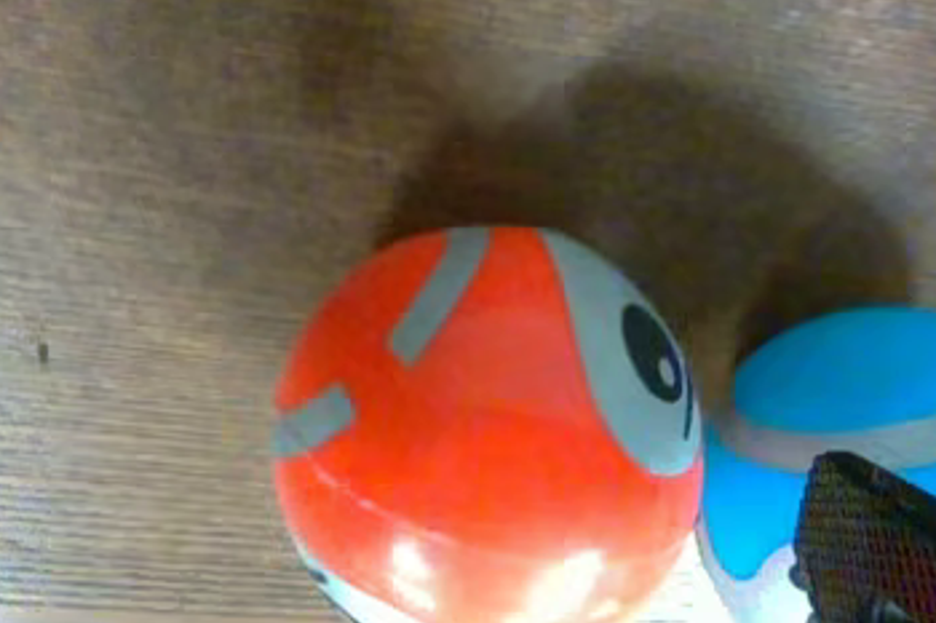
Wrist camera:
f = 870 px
Is this statement false or true: the blue face ball near column 907, row 386 is not to the left of the orange face ball near column 490, row 426?
true
Does moving the blue face ball near column 907, row 386 to the image centre require decreasing its x-coordinate?
yes
